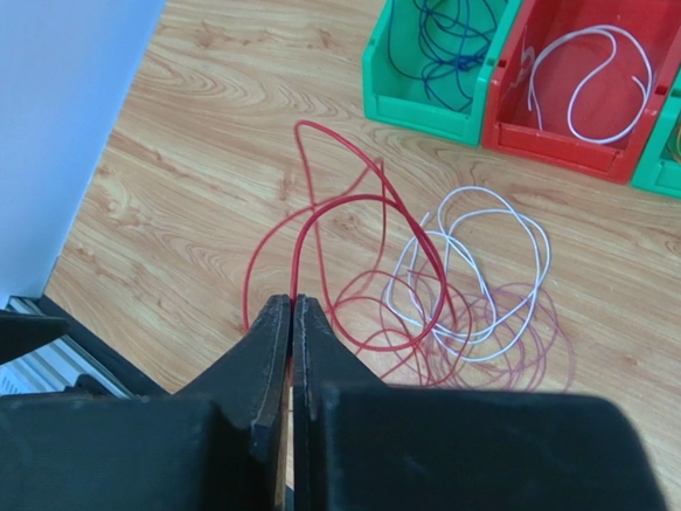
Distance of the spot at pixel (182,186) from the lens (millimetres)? Roughly 637 mm from the viewpoint.
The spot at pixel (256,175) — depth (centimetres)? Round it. It's 59 cm away.
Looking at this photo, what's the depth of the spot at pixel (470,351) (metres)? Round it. Depth: 0.47 m.
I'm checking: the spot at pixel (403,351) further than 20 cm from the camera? Yes
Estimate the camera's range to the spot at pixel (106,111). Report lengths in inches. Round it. About 29 in.
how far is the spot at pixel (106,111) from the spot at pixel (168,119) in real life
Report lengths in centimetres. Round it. Roughly 16 cm.
